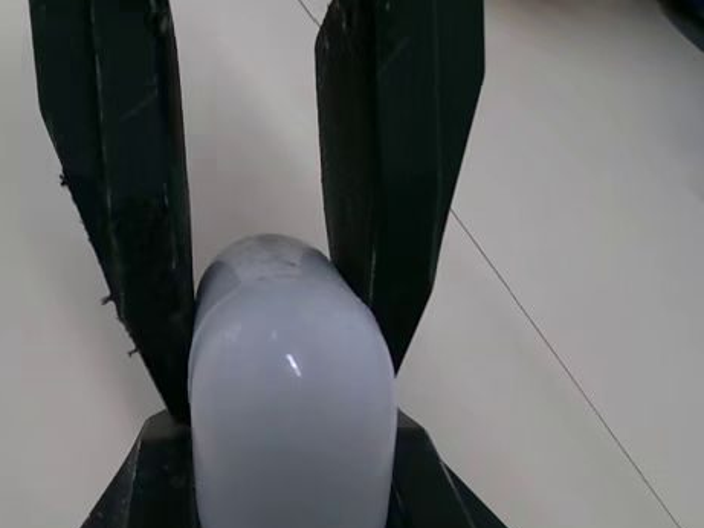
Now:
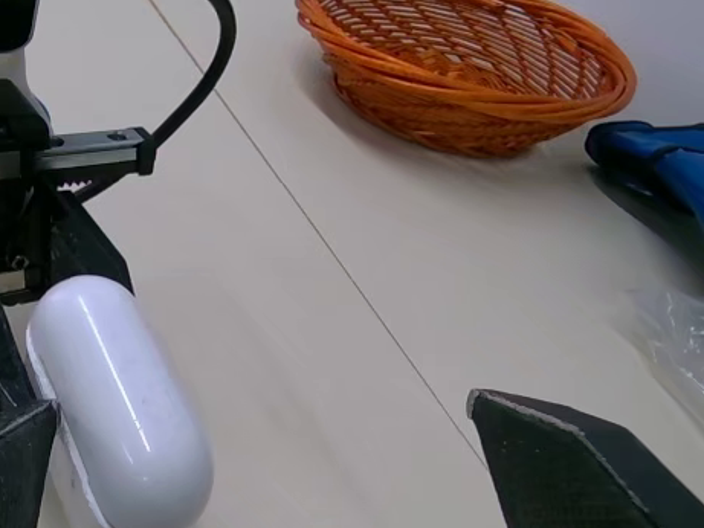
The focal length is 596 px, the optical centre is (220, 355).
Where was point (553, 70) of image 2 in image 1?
out of view
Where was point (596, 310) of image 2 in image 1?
[672, 177]
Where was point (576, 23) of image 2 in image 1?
out of view
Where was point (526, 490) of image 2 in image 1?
on the gripper
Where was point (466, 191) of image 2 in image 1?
[516, 20]
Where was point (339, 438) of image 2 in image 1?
hidden
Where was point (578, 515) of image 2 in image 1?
on the gripper
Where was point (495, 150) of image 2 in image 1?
out of view
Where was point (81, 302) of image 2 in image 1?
moved
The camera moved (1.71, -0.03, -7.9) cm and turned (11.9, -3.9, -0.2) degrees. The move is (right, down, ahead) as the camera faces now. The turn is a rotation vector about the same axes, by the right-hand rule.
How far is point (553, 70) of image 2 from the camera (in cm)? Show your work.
In image 1: out of view, so can't triangulate
Estimated depth: about 54.2 cm
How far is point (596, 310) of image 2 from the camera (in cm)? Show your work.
In image 1: (672, 177)
Lens distortion: too large to triangulate
Estimated depth: about 39.6 cm
